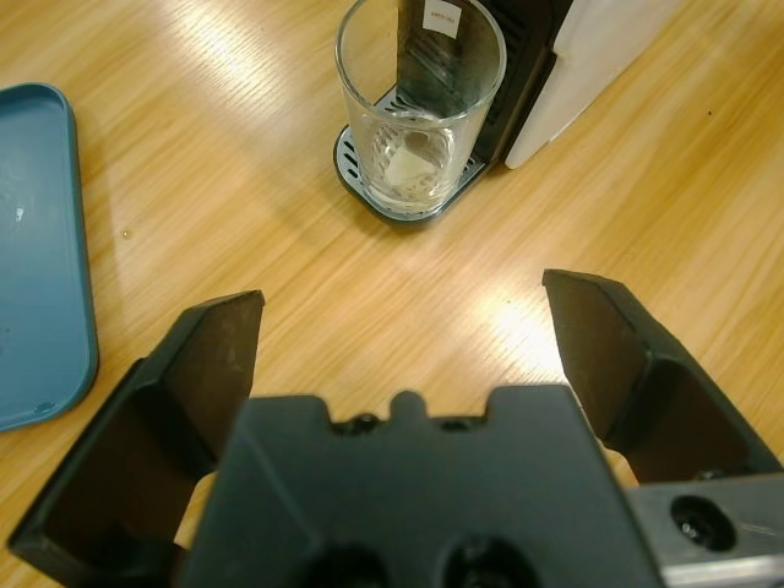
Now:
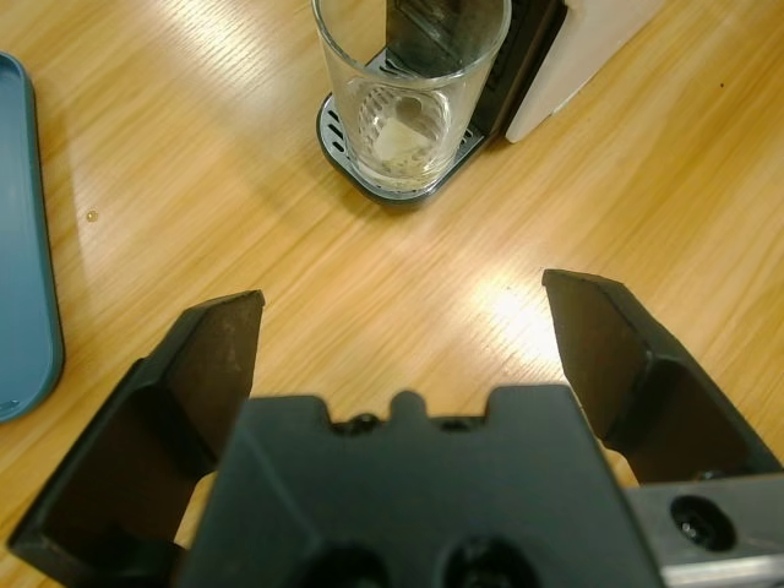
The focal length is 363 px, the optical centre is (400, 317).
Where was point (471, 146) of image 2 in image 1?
[473, 172]
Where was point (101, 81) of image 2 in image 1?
[137, 112]
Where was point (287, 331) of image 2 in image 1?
[303, 340]
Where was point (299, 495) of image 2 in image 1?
on the gripper
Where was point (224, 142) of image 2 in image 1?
[249, 168]
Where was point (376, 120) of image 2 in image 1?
[387, 149]
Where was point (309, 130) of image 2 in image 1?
[326, 158]
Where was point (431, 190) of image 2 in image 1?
[437, 212]
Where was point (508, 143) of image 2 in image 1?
[508, 169]
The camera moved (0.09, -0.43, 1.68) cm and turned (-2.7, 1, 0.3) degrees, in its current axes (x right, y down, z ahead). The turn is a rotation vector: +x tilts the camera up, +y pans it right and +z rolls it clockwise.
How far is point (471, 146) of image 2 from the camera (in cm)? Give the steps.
Match in image 1: (473, 172)
Lens distortion: small
With the camera's turn undone = (473, 172) rotated by (2.7, -1, -0.3) degrees = (467, 152)
Parallax in y = 152 - 146 = 6 px, too small to triangulate
Depth ~ 21.3 cm
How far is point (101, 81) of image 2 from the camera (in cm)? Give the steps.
Match in image 1: (137, 112)
Lens distortion: too large to triangulate
Depth ~ 23.2 cm
